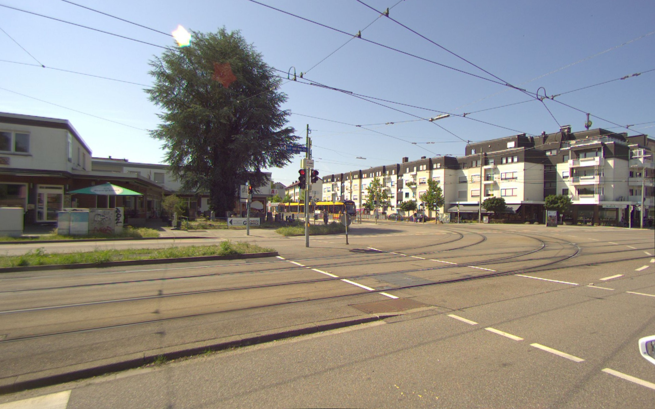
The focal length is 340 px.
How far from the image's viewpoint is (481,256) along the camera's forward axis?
11.4 meters

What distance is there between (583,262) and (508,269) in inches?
129

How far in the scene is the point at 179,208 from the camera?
79.6 ft

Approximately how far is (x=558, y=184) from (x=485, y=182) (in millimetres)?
11412

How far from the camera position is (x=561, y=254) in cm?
1271

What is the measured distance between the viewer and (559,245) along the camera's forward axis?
1557 centimetres

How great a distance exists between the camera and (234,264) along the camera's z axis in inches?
358

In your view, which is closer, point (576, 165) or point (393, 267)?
point (393, 267)

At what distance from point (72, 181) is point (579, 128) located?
71102 millimetres

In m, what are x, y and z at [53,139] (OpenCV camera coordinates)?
(-18.08, -4.22, 21.93)

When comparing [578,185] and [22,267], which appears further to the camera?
[578,185]

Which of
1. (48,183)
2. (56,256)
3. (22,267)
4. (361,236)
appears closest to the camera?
(22,267)

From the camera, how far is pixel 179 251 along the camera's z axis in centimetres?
1014

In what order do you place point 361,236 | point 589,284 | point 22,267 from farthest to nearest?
point 361,236
point 22,267
point 589,284

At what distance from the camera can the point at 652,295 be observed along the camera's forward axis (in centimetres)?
616

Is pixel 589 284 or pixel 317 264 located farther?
pixel 317 264

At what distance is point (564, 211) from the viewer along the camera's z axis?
5630 centimetres

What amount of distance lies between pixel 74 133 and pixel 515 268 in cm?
3031

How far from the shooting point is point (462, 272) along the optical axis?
8416mm

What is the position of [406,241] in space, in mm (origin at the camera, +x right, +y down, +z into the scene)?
(3720, 1637, 16365)

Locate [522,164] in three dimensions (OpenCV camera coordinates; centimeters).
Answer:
(3267, -689, 5705)

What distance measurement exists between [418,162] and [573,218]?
2928cm

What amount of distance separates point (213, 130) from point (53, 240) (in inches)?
711
